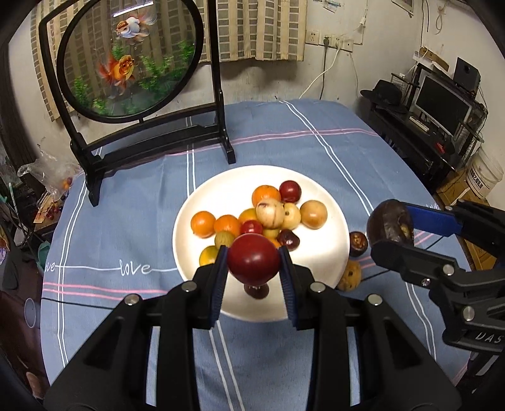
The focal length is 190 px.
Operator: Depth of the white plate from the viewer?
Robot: ~0.31m
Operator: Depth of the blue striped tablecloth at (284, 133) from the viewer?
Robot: ~0.45m
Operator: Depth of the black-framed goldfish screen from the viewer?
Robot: ~0.23m
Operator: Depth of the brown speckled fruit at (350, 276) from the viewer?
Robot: ~0.23m
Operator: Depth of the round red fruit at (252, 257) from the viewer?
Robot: ~0.10m
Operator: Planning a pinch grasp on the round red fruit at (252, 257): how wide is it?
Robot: ~0.03m
